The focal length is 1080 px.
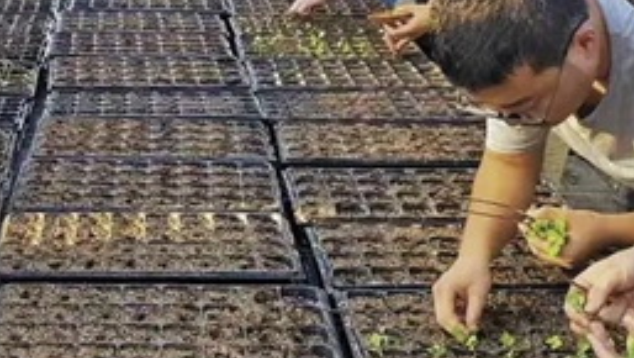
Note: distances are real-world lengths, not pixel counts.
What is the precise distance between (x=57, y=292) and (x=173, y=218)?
0.45 meters

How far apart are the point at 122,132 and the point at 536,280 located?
1298 mm

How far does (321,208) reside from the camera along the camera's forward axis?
8.84 feet

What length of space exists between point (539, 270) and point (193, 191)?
86cm

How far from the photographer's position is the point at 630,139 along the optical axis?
2.49 metres

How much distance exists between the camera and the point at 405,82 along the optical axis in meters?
3.65

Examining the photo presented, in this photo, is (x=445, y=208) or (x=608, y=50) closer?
(x=608, y=50)

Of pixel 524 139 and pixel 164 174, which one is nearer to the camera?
pixel 524 139

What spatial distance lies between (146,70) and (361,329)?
1.78 meters

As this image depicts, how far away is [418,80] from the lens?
3.68m

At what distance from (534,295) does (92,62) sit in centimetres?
193

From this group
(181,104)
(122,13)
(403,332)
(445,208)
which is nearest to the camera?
(403,332)

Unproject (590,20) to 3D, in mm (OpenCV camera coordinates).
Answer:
(536, -317, 2262)

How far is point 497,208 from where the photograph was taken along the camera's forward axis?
242 cm

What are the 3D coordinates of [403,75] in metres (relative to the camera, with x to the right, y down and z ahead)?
(0.28, -0.35, 3.74)

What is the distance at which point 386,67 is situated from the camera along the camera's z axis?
381 cm

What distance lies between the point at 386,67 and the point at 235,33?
64cm

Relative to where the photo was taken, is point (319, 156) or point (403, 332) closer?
point (403, 332)

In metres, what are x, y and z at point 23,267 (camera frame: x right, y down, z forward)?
(-0.63, 0.19, 2.30)

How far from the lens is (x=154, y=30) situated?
4.13m

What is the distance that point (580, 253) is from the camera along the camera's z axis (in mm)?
2429

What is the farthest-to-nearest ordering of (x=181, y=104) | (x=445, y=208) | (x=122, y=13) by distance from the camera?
(x=122, y=13), (x=181, y=104), (x=445, y=208)

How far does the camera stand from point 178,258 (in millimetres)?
2418
